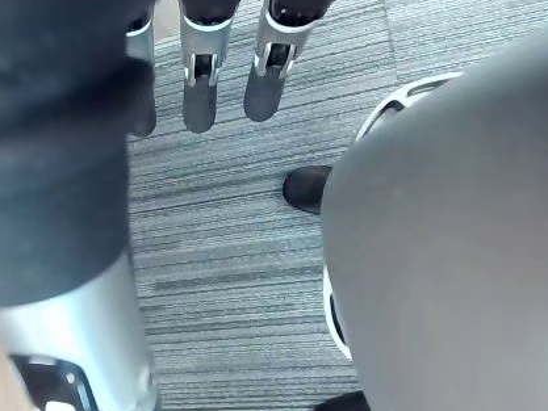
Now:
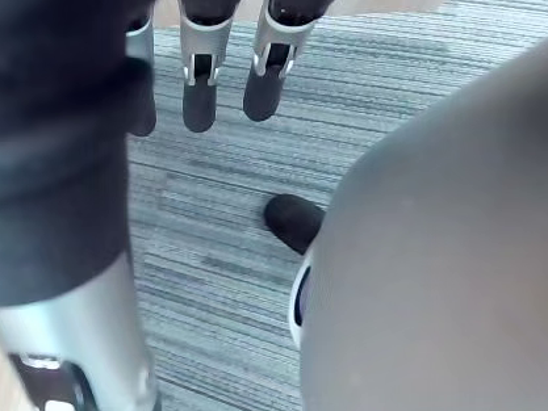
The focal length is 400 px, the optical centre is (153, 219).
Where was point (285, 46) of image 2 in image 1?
on the gripper
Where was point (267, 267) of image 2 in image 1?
[210, 271]
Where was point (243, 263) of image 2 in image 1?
[189, 275]
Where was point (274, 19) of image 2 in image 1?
on the gripper
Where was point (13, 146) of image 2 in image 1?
on the gripper
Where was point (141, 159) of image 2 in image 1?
hidden
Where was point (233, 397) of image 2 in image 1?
[229, 401]
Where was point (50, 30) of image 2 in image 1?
on the gripper
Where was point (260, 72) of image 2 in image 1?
on the gripper
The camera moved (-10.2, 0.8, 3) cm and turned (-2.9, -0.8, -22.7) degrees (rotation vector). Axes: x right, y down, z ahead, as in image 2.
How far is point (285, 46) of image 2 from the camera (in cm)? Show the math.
In image 1: it moves with the camera, so can't triangulate
Estimated depth ≈ 15.5 cm
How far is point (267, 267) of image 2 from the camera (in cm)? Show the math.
In image 1: (210, 271)
Lens distortion: small
With the camera's turn undone = (210, 271) rotated by (2.9, 0.8, 22.7) degrees = (195, 270)
Shift in x = 195 - 267 = -72 px
Pixels from centre = 195 - 153 = 42 px
Depth = (focal length × move right - pixels from centre × move ahead) / shift = (400 × (-10.2) - 42 × 3) / (-72) = (-4080 - 126) / (-72) = -4206 / (-72) = 58.4 cm
